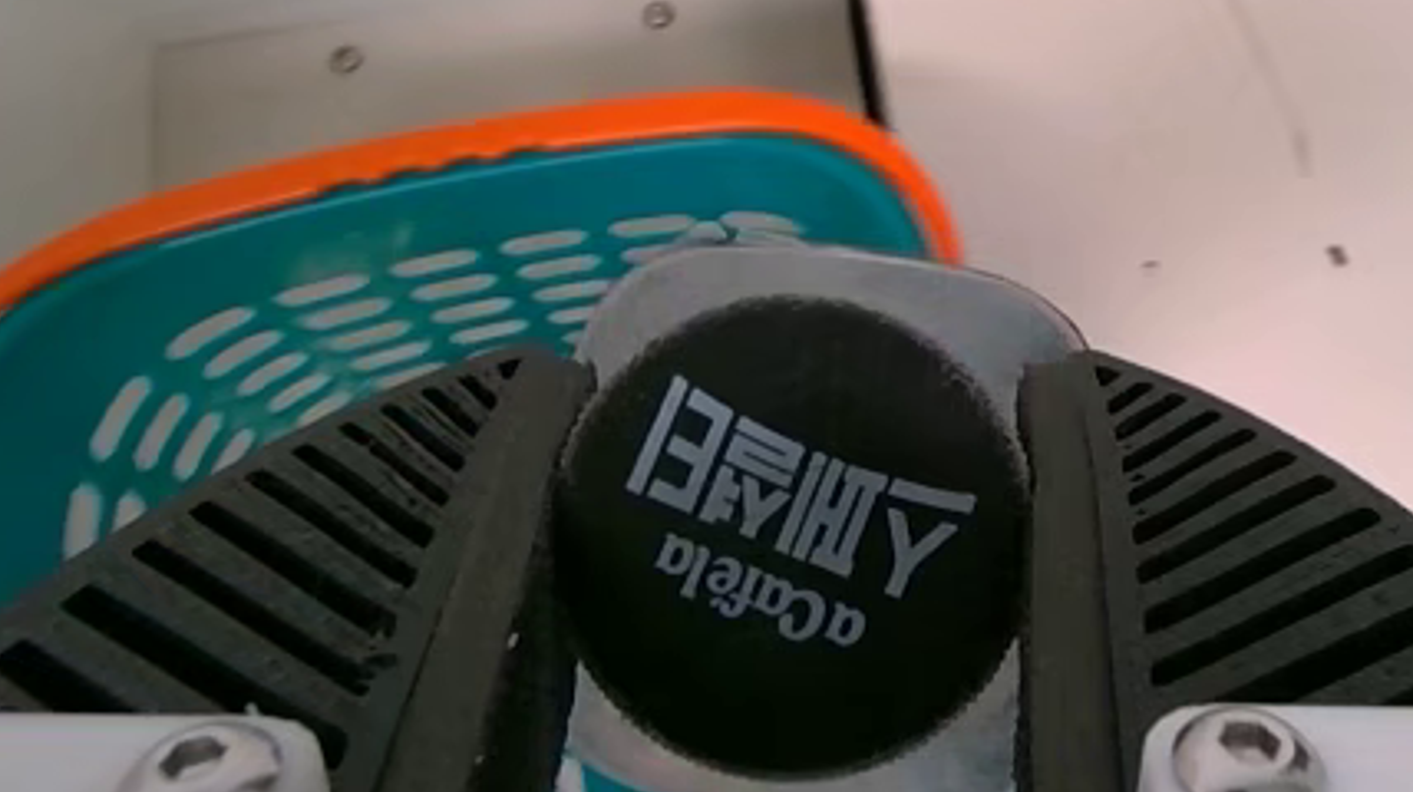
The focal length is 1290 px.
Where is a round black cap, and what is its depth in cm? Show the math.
Position in the image: (790, 490)
Opposite edges: (790, 298), (790, 773)
Size in the image = 773 − 298 = 475 px
Actual size ≈ 3.8 cm
Distance = focal length × actual size / size in the image = 1290 × 3.8 / 475 = 10.3 cm
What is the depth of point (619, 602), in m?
0.103
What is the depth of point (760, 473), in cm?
10.4
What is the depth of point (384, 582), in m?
0.090
